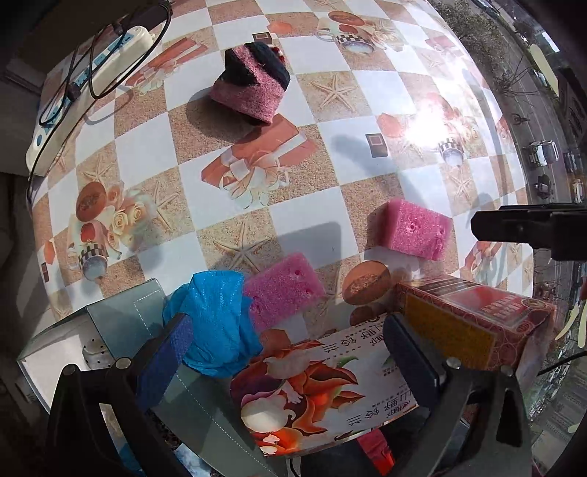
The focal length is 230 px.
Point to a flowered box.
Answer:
(312, 389)

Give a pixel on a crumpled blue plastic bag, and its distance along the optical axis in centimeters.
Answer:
(217,323), 12.8 centimeters

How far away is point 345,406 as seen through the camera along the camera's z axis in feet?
0.466

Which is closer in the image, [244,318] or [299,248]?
[244,318]

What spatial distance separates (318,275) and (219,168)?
128mm

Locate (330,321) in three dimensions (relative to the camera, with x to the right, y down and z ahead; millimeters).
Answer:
(40, 68, 205)

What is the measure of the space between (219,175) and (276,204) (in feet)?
0.185

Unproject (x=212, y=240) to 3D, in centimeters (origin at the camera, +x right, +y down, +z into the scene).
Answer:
(-6.5, -0.9, 18.7)

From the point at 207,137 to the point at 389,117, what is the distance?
0.608ft

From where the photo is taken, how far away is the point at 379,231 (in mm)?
201

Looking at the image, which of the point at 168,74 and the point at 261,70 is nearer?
the point at 261,70

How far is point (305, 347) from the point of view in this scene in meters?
0.189

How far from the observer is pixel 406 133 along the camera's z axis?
0.195m

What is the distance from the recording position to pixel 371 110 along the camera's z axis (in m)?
0.190

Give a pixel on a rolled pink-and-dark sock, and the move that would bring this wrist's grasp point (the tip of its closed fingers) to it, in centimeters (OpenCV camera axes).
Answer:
(253, 83), offset (-2.6, -16.3, 0.7)

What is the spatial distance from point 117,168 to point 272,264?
0.613 feet

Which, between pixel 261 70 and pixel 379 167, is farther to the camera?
pixel 379 167

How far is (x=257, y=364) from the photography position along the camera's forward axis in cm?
17.7

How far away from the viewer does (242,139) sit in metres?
0.181

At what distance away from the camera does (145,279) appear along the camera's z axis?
0.599 feet
